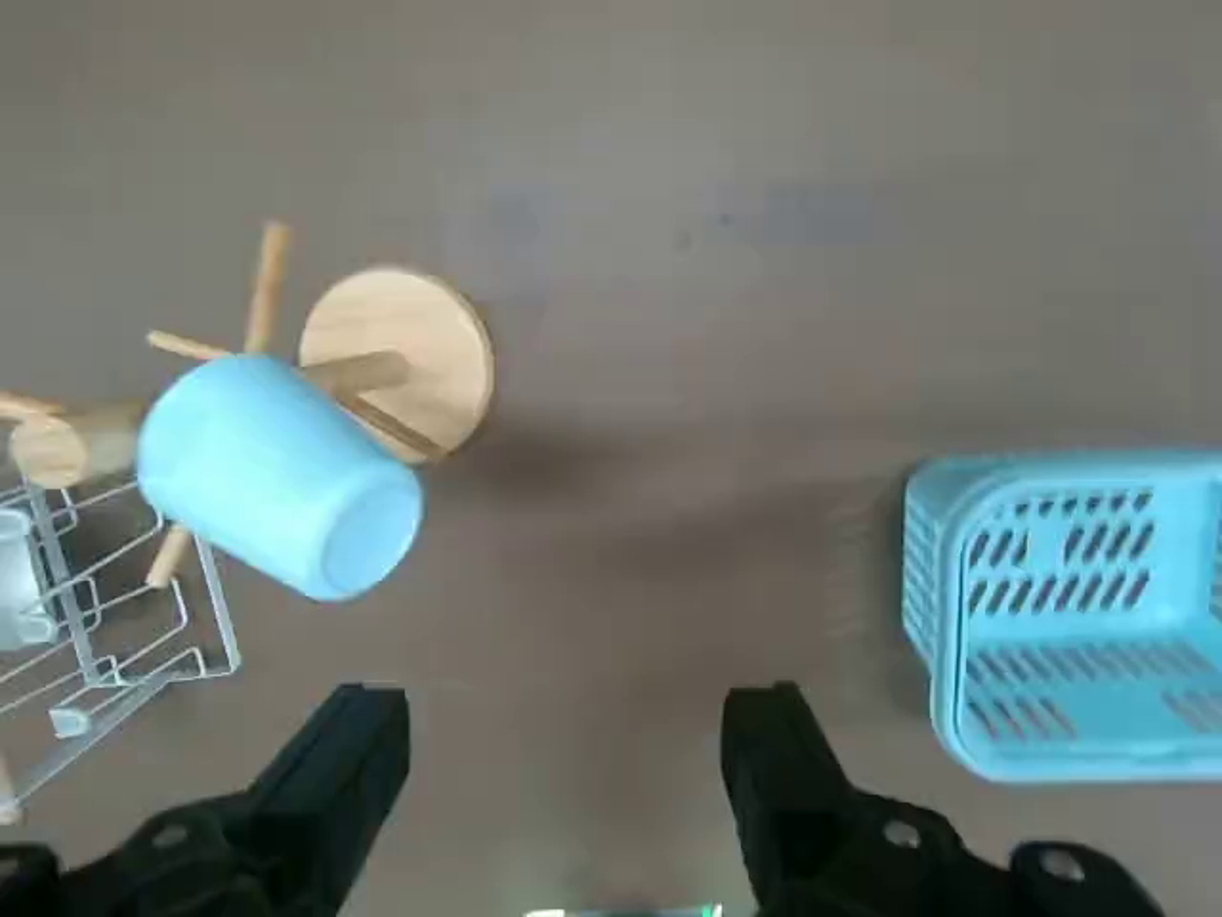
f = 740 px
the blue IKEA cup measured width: 0.06m
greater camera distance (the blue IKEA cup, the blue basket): the blue basket
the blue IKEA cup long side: 0.10m
